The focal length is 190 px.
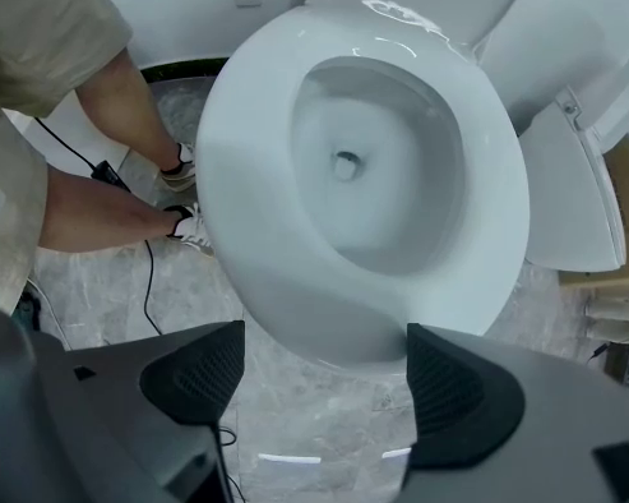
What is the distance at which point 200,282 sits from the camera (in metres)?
0.532

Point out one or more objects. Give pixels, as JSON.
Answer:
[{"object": "bowl", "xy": [348, 167]}, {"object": "toilet seat", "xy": [245, 193]}]

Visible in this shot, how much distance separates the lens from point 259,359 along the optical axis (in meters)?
0.525

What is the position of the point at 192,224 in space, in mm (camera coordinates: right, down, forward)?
(-314, -64, 444)

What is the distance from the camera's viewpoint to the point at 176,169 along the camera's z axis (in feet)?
1.494

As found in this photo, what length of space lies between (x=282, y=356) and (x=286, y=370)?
0.046m

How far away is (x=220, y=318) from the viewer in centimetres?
52.5

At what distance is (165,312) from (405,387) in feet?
2.597

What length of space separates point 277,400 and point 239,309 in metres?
0.304

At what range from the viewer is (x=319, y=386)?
0.525 m

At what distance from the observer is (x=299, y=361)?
0.530m

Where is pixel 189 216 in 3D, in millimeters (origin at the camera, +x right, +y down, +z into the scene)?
(-323, -84, 442)

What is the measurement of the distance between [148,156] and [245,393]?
0.730 meters

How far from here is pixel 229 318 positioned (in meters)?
0.526

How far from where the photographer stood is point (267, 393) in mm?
516
